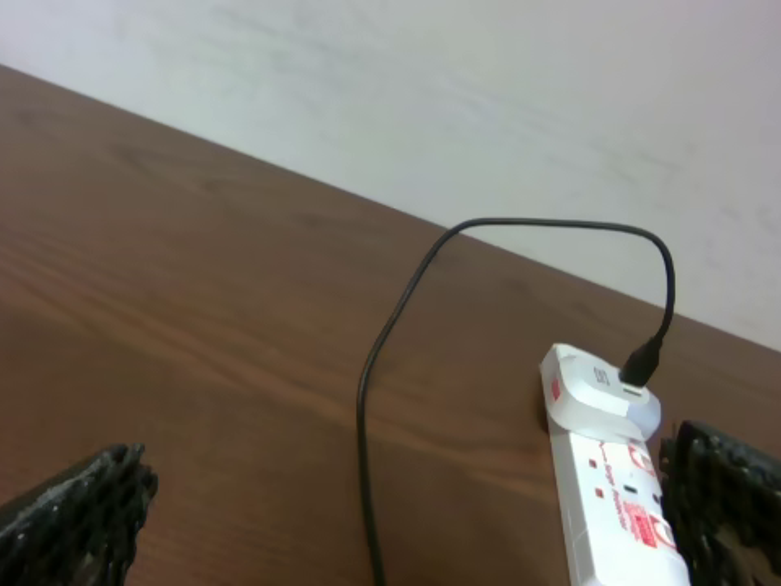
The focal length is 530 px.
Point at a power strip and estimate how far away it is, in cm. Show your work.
Position in the image: (601, 412)
Edge pixels: (556, 475), (649, 460)
Size in the image = √((649 - 556)² + (475 - 460)²) = 94 px
Real size ≈ 6.1 cm
Distance from the camera = focal length · real size / size in the image = 530 · 6.1 / 94 = 34.4 cm
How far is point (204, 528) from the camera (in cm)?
24.0
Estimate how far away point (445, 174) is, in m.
0.595
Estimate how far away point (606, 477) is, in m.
0.311
